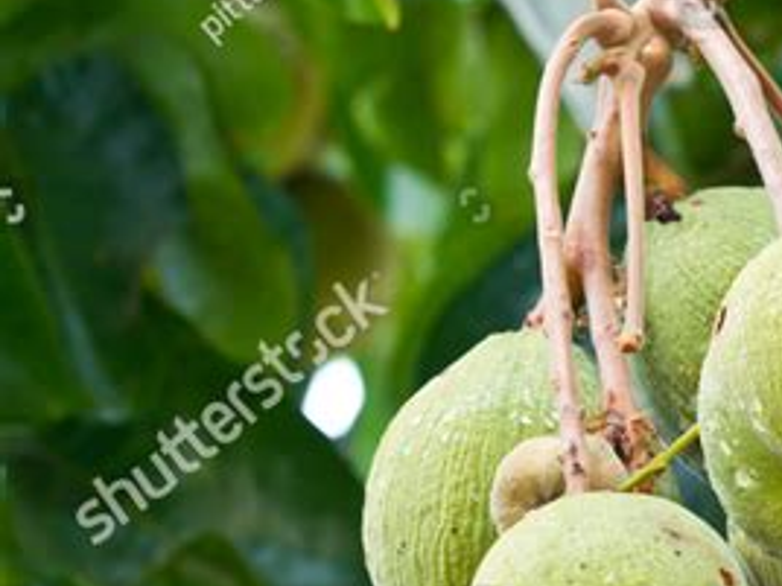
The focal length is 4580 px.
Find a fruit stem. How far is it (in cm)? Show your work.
Location: (558, 234)
Edges: (570, 491), (587, 13)
Apparent size = √((587 - 570)² + (491 - 13)²) = 478 px
Physical size ≈ 9.1 cm
Depth = focal length × physical size / apparent size = 4580 × 9.1 / 478 = 87.2 cm
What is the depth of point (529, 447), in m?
0.854
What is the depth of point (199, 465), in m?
1.385
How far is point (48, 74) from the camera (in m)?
1.448
